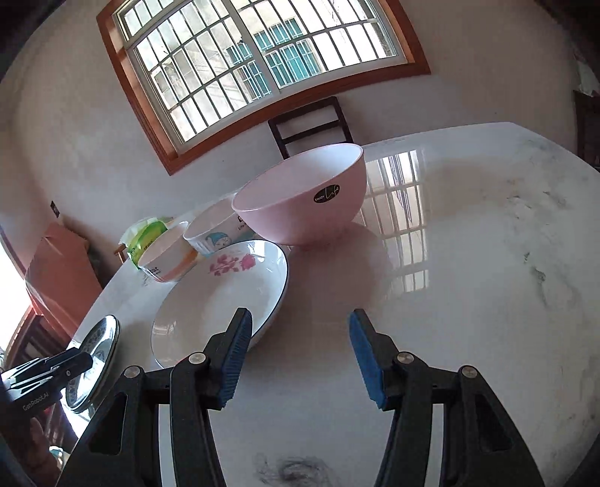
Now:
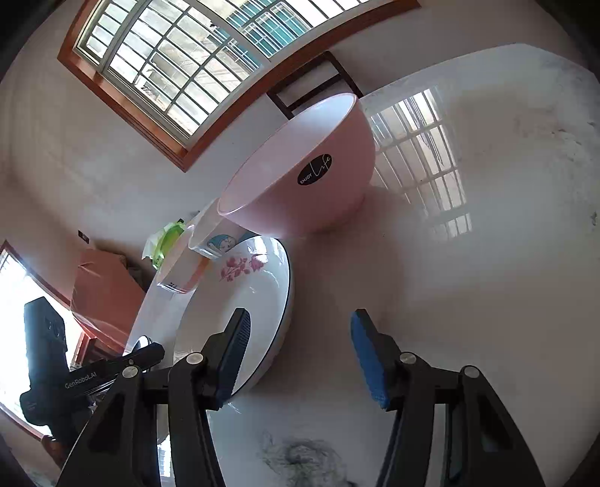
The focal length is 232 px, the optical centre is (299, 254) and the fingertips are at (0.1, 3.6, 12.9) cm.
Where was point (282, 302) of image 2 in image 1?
[272, 302]
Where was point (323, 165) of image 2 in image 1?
[333, 192]
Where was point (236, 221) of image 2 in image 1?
[246, 220]
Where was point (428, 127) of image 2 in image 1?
[405, 185]
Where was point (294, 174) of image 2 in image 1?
[312, 193]
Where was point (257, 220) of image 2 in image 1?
[264, 224]
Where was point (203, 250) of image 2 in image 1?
[199, 243]
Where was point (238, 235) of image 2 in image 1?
[235, 236]
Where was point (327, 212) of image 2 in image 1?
[322, 229]
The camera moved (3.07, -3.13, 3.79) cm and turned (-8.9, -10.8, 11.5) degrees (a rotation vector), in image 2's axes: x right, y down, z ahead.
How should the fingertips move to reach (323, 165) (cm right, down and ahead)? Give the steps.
Match in image 1: (333, 192)
Lens distortion: small
With the camera's turn undone = (333, 192) rotated by (8.9, 10.8, -11.5) degrees = (364, 137)
Parallax in x = 364 − 323 = 41 px
Pixels from centre = 364 − 299 = 65 px
Depth = (focal length × move right − pixels from centre × move ahead) ÷ parallax = (232 × 3.07 − 65 × 3.79) ÷ 41 = (712.24 − 246.35) ÷ 41 = 465.89 ÷ 41 = 11.4 cm
Right of the camera ≈ 1.3 cm
Down from the camera ≈ -4.7 cm
Offset = (right, down, depth) − fingertips = (1.3, -4.7, 11.4) − (0.1, 3.6, 12.9) = (1.2, -8.3, -1.5) cm
Between the fingers? no
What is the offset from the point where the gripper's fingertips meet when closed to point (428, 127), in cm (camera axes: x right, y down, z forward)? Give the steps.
Match in image 1: (405, 185)
Lens distortion: too large to triangulate
Depth by eye ≈ 19.1 cm
Right of the camera ≈ 13.8 cm
Down from the camera ≈ -13.7 cm
Offset = (right, down, depth) − fingertips = (13.8, -13.7, 19.1) − (0.1, 3.6, 12.9) = (13.7, -17.3, 6.2) cm
Between the fingers? no
